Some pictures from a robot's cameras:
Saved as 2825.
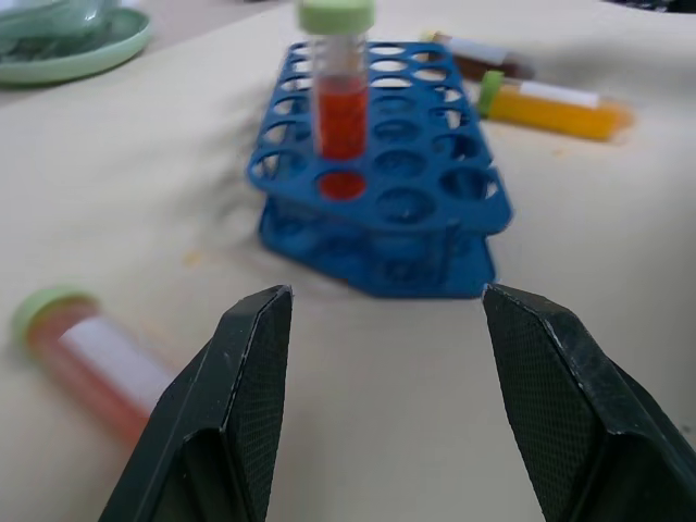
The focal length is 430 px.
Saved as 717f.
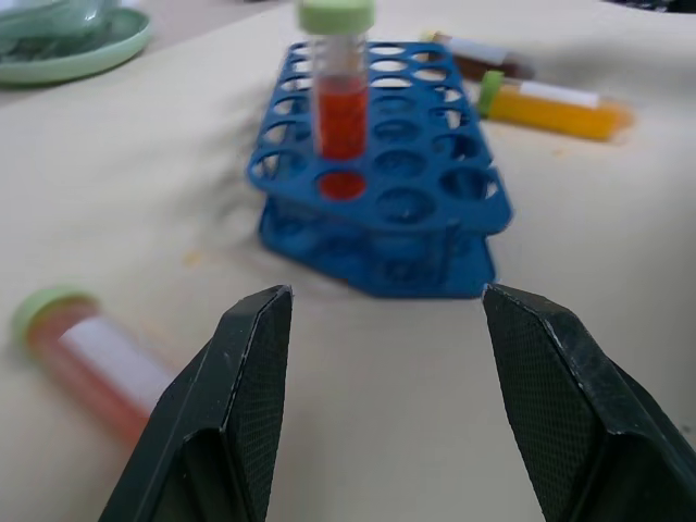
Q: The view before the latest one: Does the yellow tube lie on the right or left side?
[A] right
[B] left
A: [A] right
